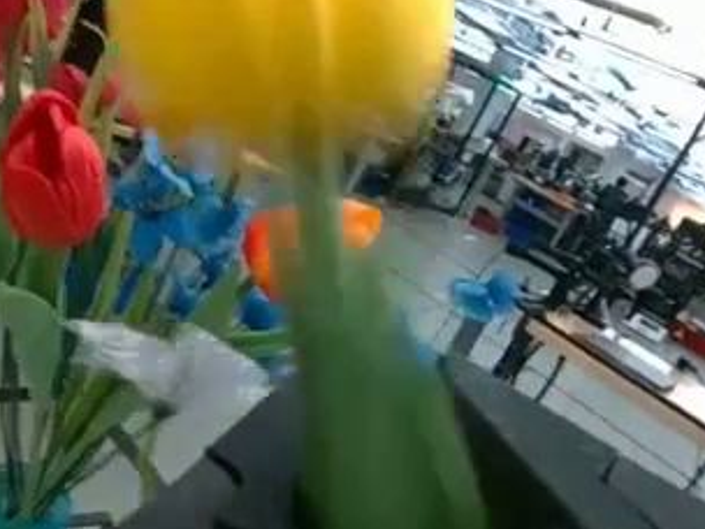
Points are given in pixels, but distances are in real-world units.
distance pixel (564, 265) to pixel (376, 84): 117.4 inches
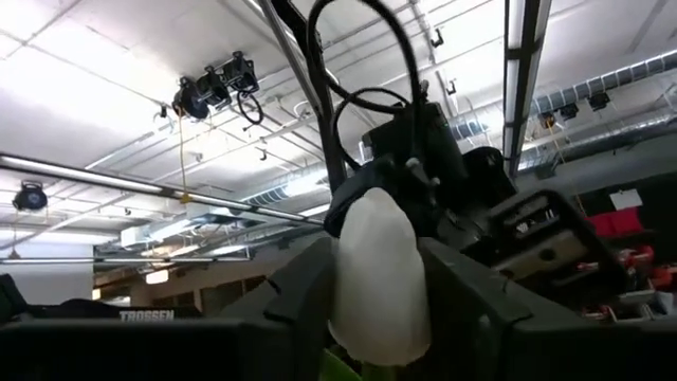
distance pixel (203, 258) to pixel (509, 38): 197.3 inches
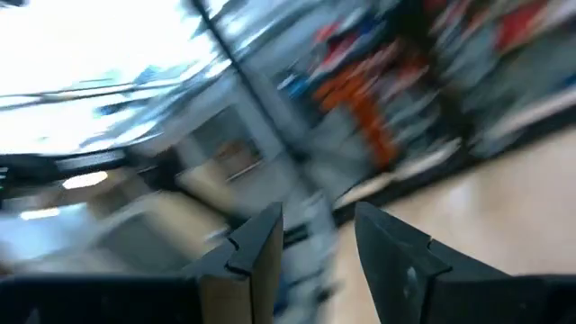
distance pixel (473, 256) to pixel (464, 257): 17.9 inches
